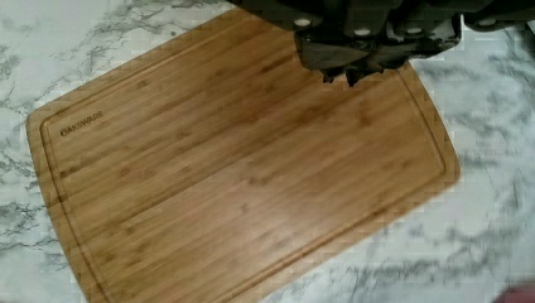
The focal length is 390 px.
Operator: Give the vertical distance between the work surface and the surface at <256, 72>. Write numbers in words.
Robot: Two centimetres.
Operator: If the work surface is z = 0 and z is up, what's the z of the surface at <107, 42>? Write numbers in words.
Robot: Zero centimetres.
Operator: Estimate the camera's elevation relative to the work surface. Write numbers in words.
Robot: Forty-four centimetres.
